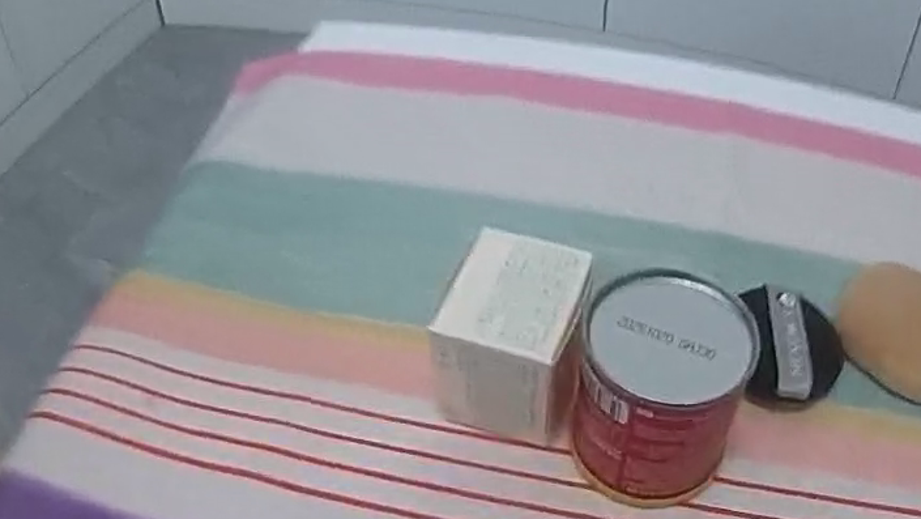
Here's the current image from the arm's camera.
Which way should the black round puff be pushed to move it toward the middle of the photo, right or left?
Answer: left
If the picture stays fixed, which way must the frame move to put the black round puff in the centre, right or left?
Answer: right
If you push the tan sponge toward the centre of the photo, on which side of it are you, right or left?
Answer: right
